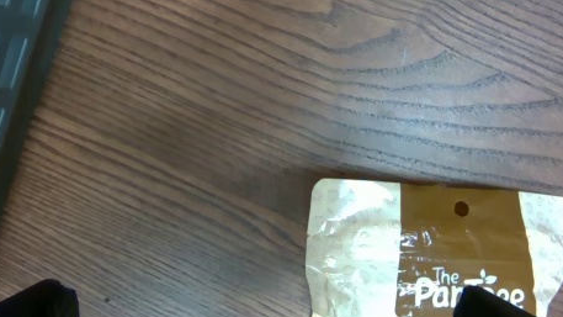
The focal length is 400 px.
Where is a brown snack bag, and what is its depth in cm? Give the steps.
Position in the image: (410, 242)
Edges: (308, 279), (553, 296)
Apparent size = sqrt((553 - 308)^2 + (296 - 279)^2) = 246 px
Actual size: about 12.6 cm
Distance from the camera = focal length * actual size / apparent size = 400 * 12.6 / 246 = 20.5 cm
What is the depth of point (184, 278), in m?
0.246
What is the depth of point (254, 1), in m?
0.224
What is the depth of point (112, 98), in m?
0.237
